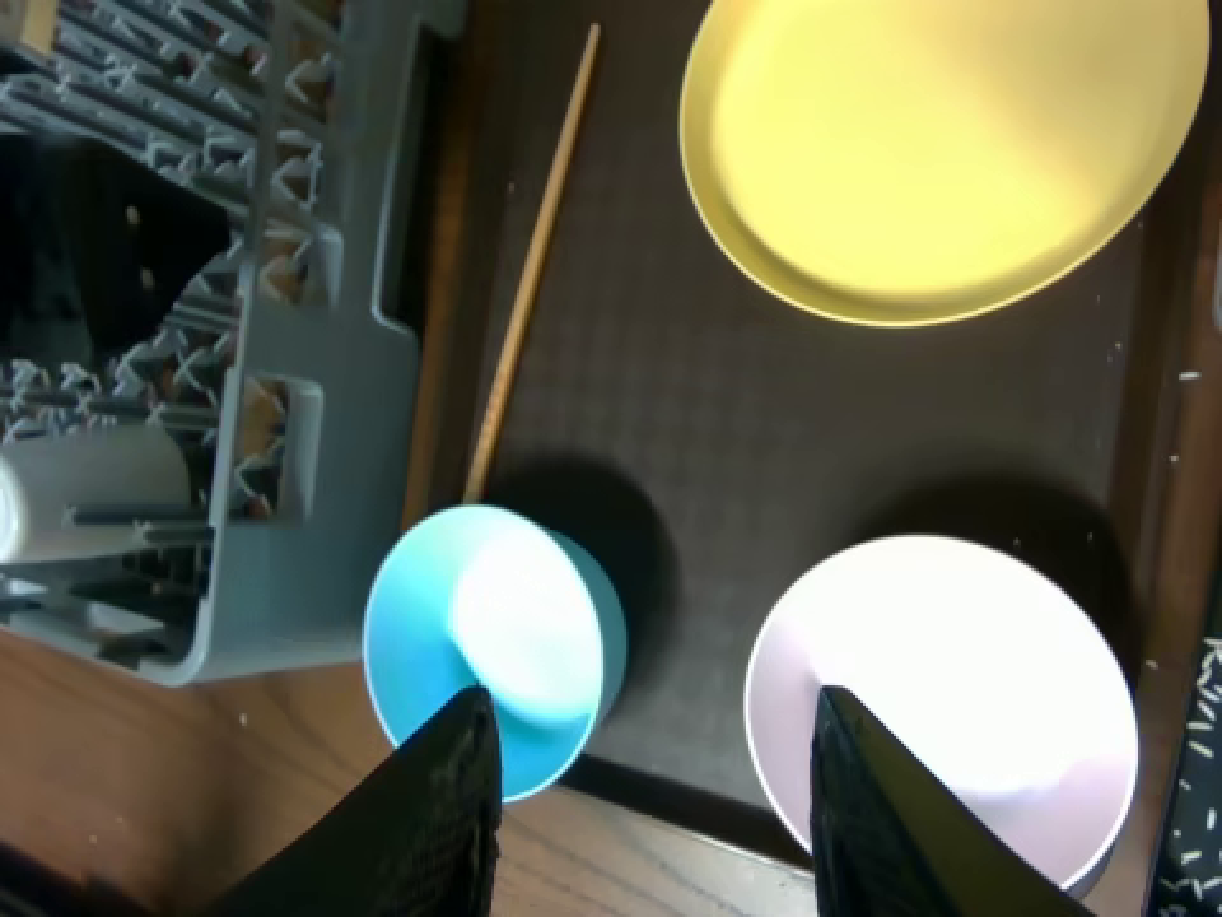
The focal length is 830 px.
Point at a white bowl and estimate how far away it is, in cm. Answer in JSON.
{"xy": [920, 622], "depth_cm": 29.5}
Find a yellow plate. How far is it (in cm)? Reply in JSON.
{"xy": [933, 141], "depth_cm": 31.6}
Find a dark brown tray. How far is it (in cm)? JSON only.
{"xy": [739, 434], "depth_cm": 34.3}
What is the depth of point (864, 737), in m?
0.079
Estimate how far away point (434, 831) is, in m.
0.070
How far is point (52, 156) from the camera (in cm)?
23.2
